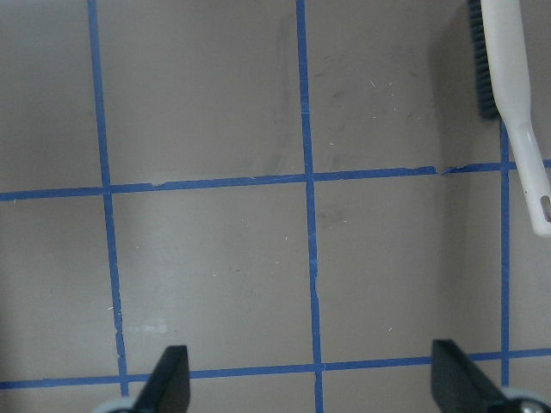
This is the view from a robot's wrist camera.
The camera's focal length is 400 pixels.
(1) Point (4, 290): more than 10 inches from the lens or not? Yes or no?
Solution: Yes.
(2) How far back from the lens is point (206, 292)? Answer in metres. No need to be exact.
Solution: Approximately 0.49 metres.
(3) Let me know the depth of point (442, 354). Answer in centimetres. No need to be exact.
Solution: Looks like 14 centimetres.
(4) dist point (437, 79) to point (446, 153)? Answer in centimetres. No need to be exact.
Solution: Roughly 9 centimetres in a straight line.
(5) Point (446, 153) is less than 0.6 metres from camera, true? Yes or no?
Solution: Yes.
